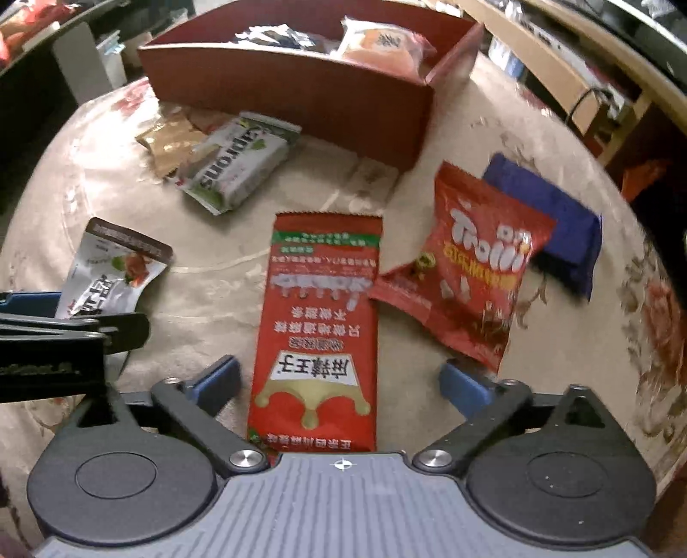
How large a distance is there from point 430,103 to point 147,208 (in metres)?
0.20

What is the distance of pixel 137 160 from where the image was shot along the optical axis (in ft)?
0.69

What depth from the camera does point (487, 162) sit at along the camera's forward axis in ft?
0.68

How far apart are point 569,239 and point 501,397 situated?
145 millimetres

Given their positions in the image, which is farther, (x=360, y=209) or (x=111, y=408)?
(x=360, y=209)

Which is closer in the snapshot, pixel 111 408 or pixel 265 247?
pixel 111 408

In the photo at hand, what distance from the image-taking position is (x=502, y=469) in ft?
0.16

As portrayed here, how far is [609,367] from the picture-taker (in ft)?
0.48

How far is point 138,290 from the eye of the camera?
155mm

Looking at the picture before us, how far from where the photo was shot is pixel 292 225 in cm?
17.3

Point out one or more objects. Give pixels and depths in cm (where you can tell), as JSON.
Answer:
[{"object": "red box", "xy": [300, 94], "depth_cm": 18.1}, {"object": "dark blue pack", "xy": [553, 215]}, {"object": "red gummy bag", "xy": [472, 265], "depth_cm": 15.3}, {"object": "long red packet", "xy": [317, 326], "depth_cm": 14.9}]

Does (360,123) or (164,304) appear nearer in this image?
(164,304)

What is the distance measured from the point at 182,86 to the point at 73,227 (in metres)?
0.15

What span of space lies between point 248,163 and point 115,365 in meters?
0.14

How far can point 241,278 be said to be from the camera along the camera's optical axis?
169 millimetres

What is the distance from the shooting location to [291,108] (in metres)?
0.20

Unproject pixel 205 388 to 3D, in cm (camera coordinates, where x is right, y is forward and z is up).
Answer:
(-4.6, 9.7, -3.3)

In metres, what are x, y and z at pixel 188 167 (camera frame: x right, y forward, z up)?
(-0.102, 0.183, 0.081)
